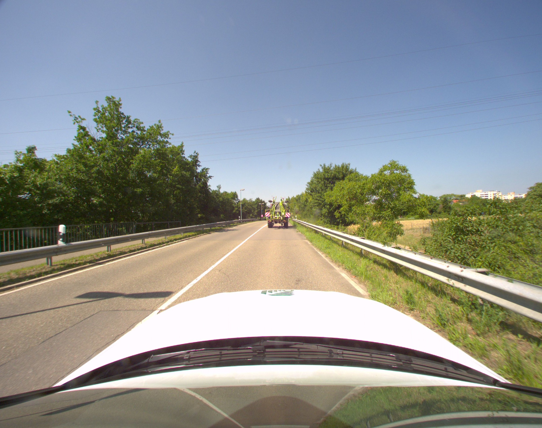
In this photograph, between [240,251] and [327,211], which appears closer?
[240,251]

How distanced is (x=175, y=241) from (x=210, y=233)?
5627 mm

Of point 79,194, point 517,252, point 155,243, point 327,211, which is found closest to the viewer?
point 517,252

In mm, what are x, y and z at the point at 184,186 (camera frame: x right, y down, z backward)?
(-10597, -3064, -23911)

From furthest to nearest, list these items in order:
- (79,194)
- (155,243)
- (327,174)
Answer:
(327,174) > (79,194) > (155,243)

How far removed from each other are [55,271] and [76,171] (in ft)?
38.1

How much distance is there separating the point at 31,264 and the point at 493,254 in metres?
12.1

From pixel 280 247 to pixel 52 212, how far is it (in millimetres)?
12312

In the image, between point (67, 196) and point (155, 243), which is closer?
point (155, 243)

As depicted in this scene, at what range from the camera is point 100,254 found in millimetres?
7430

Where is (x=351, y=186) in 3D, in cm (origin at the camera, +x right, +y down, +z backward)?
(476, -164, -1254)

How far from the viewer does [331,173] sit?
20.4 meters

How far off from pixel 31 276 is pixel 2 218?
24.1 feet

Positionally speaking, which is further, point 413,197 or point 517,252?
point 413,197

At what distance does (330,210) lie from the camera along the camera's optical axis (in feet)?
59.6

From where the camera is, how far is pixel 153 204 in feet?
63.9

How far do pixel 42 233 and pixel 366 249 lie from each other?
50.0 ft

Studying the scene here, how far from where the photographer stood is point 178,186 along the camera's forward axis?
72.2 ft

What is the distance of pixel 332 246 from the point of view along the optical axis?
860 centimetres

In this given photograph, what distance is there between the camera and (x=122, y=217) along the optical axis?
56.1 feet

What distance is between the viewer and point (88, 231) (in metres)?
13.9

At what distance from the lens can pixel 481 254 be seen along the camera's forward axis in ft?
15.7

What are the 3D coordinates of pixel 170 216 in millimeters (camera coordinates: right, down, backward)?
(-11673, 412, -22727)
